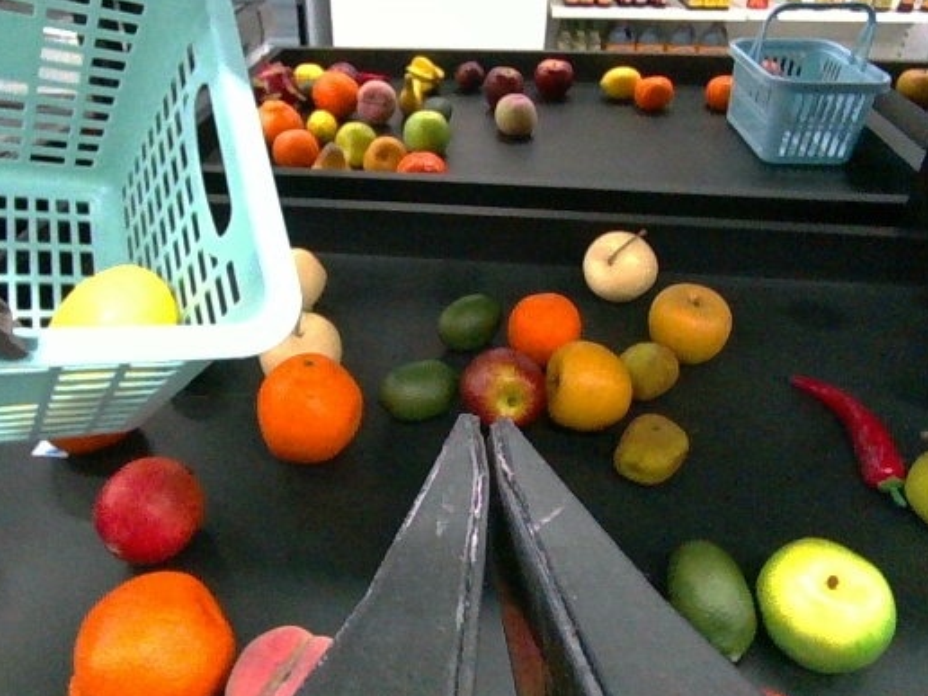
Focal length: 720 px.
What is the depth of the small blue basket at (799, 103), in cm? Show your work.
Actual size ≈ 30.5 cm
Opposite edges: (732, 84), (889, 84)
Apparent size = 889 - 732 = 157 px
Depth = focal length · actual size / apparent size = 720 · 30.5 / 157 = 139.9 cm
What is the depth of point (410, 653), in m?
0.059
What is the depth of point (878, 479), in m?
0.617
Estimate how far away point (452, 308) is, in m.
0.814
